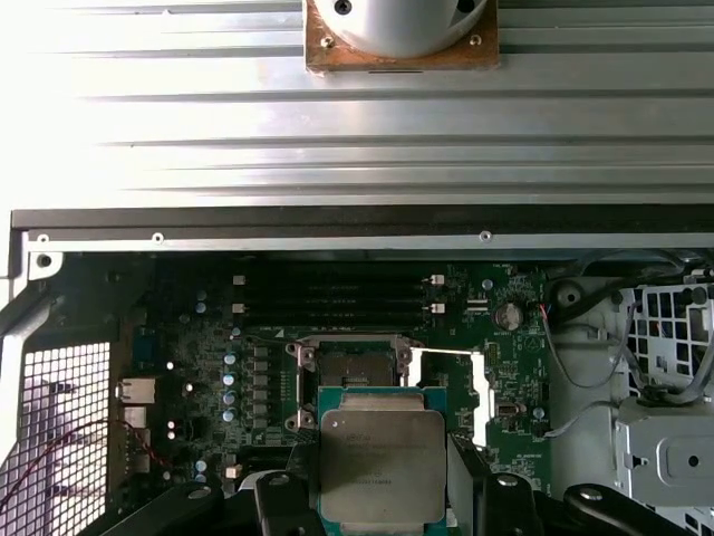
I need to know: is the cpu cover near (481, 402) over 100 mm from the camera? Yes.
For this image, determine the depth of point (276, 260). 335 mm.
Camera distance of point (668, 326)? 283 mm.
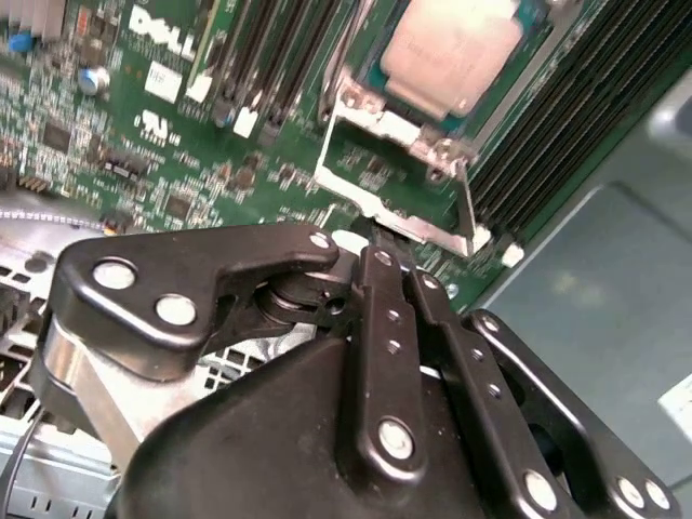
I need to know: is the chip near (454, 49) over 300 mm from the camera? No.
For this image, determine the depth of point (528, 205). 202 mm.
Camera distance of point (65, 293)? 65 mm.
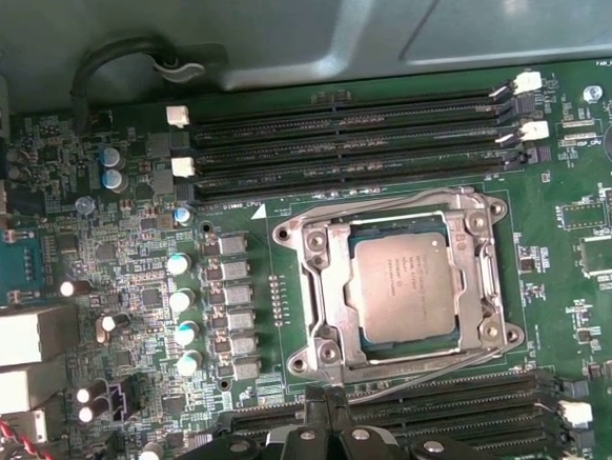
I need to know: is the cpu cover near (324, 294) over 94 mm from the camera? Yes.
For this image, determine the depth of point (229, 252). 169 mm.
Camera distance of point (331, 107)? 179 mm.
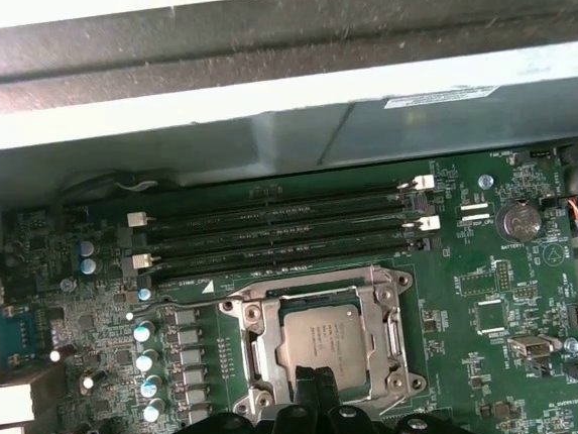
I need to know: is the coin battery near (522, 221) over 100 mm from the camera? Yes.
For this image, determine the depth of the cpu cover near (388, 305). 206 mm.
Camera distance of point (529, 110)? 144 mm.
